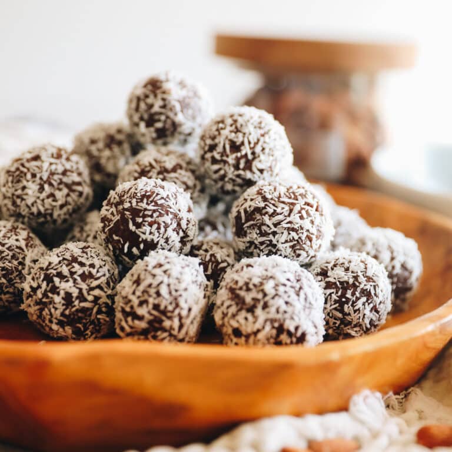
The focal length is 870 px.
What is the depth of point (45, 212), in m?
0.31
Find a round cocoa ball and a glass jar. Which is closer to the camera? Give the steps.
Round cocoa ball: pixel (269, 304), depth ≈ 26.9 cm
Glass jar: pixel (322, 97), depth ≈ 44.8 cm
Depths: 26.9 < 44.8
Closer to the camera: round cocoa ball
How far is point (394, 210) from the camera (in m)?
0.37
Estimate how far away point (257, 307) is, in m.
0.27
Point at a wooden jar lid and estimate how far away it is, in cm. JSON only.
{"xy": [316, 53], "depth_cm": 43.7}
